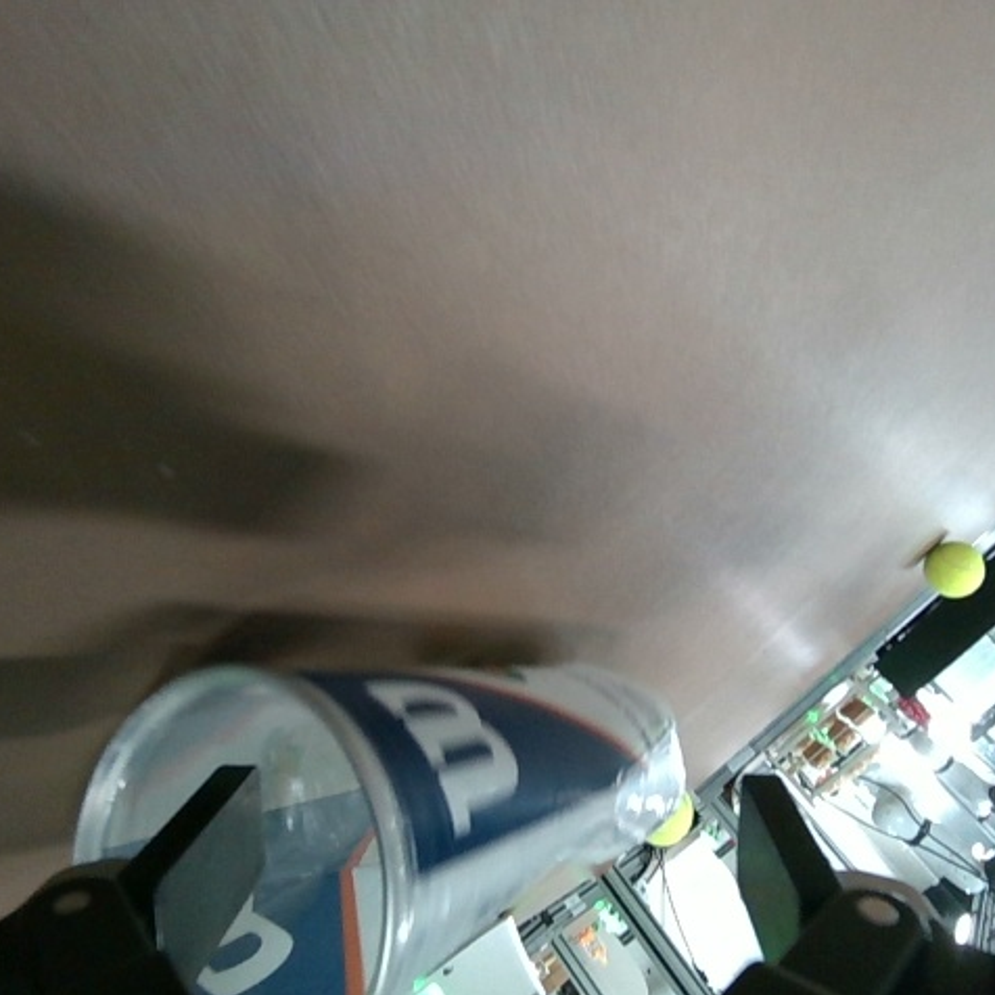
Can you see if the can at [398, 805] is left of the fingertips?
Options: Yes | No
Yes
